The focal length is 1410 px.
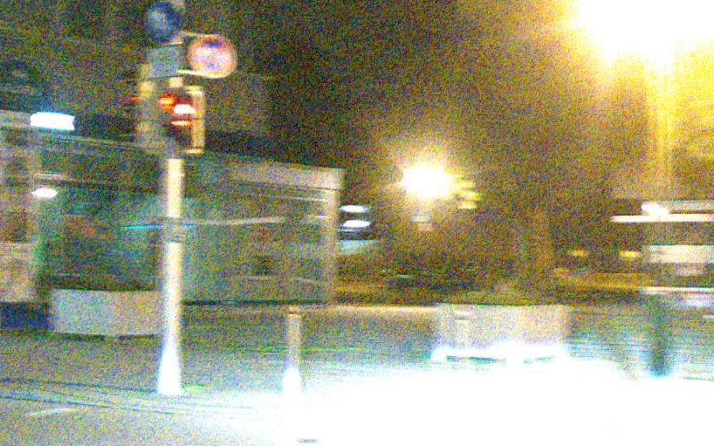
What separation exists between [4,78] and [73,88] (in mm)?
5768

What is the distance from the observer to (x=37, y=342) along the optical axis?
2106 cm

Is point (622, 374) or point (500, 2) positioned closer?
point (622, 374)

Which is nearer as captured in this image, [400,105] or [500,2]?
[500,2]

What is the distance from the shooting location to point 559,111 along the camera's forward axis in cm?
3945

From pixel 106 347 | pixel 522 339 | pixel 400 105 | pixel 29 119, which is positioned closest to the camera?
pixel 522 339

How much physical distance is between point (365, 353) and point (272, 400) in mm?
5865

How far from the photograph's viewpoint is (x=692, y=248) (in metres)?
41.4

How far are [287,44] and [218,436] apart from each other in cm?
5934

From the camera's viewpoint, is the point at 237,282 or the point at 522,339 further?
the point at 237,282

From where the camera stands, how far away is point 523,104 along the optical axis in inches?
1364

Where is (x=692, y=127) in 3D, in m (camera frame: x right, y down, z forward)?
(3.90, -1.08, 16.18)

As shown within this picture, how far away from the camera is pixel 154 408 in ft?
43.8

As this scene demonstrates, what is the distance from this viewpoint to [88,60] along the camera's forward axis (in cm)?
2963

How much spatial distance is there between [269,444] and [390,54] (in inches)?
959

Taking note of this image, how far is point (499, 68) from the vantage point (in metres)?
35.8

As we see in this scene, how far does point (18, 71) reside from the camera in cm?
2370

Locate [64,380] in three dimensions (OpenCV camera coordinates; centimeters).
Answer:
(-303, 158, 1531)

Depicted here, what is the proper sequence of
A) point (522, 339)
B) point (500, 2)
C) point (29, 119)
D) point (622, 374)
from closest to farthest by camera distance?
point (622, 374) → point (522, 339) → point (29, 119) → point (500, 2)

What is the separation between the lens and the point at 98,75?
29.8m

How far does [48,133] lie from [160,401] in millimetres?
15947

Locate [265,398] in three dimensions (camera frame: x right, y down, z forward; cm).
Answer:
(-83, 154, 1323)

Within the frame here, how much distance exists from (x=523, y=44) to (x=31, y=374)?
24.1m
